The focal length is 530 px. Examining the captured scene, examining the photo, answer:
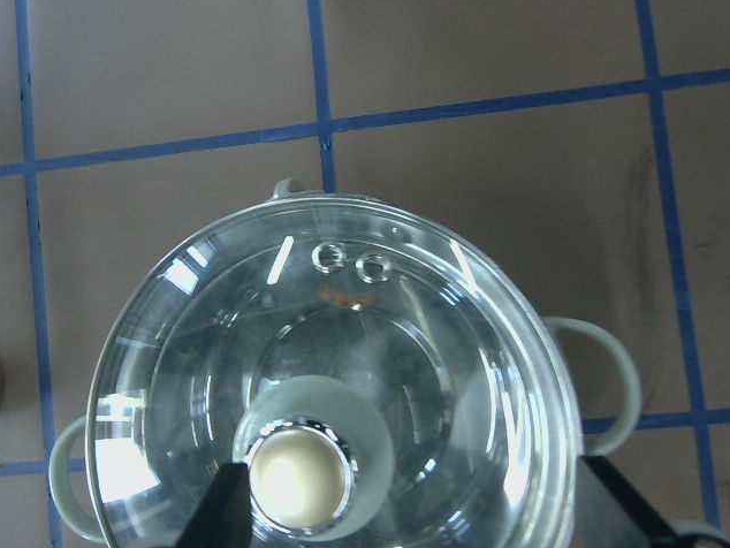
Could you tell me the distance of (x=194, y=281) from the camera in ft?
0.93

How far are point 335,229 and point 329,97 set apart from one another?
16.6 cm

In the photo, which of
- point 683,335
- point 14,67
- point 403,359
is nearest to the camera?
point 403,359

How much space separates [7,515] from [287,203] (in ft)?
1.21

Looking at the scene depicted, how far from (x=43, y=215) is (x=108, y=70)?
5.04 inches

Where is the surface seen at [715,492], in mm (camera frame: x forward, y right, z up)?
(360, 241, -150)

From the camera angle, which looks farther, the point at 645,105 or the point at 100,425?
the point at 645,105

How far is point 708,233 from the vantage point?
367mm

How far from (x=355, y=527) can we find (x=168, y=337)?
0.14m

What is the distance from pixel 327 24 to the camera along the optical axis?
0.41m

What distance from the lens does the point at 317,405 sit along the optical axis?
0.22m

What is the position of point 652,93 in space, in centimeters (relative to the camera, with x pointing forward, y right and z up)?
(37.4, 20.5, 12.9)

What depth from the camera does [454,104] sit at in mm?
392

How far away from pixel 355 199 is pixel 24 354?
0.33 metres

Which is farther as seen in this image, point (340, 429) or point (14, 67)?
point (14, 67)

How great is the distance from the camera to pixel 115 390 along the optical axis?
280 millimetres

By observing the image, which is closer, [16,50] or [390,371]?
[390,371]

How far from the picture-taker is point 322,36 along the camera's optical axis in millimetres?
406

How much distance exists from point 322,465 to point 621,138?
0.31 metres

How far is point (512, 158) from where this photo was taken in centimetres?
38.5

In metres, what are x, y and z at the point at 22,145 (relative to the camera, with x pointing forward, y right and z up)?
(0.435, -0.279, 0.105)

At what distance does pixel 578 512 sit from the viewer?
14.5 centimetres

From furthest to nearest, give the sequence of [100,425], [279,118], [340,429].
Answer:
[279,118] > [100,425] > [340,429]
